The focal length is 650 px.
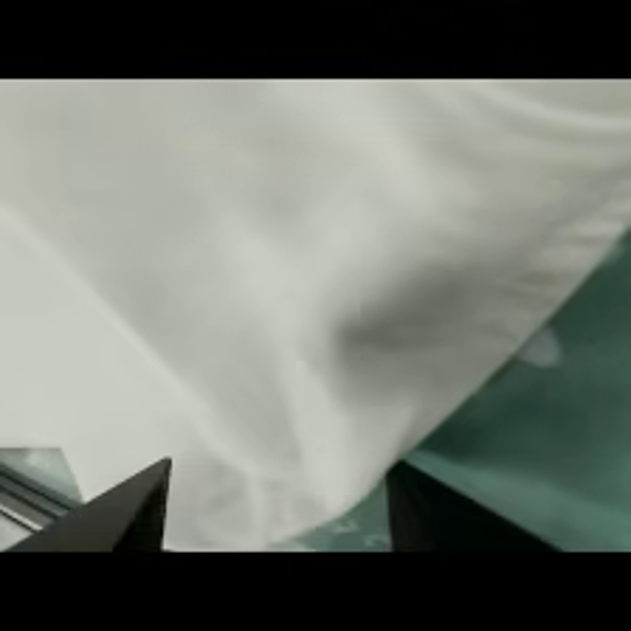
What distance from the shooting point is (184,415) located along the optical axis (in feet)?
0.688

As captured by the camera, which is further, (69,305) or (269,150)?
(69,305)

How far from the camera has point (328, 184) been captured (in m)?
0.129

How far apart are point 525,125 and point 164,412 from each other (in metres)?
0.147

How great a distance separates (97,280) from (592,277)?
0.449ft

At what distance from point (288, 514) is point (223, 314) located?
74 mm

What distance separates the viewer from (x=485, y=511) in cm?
15.1

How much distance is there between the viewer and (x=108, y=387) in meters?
0.228

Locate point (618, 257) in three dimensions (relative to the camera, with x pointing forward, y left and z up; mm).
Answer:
(106, -56, 15)

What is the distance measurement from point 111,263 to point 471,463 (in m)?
0.111

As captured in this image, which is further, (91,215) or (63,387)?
(63,387)

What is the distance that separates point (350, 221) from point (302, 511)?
0.103 m

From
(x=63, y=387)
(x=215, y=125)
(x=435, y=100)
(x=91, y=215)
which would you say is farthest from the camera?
(x=63, y=387)

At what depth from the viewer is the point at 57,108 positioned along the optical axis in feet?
0.532

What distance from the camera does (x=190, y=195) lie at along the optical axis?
15.2 centimetres

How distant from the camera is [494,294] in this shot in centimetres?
12.2

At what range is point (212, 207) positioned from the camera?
0.150 meters

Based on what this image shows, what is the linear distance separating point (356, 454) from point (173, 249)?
7.2cm

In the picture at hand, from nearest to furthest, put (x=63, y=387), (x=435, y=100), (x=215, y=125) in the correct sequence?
(x=435, y=100), (x=215, y=125), (x=63, y=387)

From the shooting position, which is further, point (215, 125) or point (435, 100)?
point (215, 125)

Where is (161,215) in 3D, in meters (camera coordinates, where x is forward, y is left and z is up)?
(0.162, 0.028, 0.034)

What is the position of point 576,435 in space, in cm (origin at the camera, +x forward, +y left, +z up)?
(12.9, -6.0, -1.7)

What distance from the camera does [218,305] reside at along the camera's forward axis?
16.9 centimetres
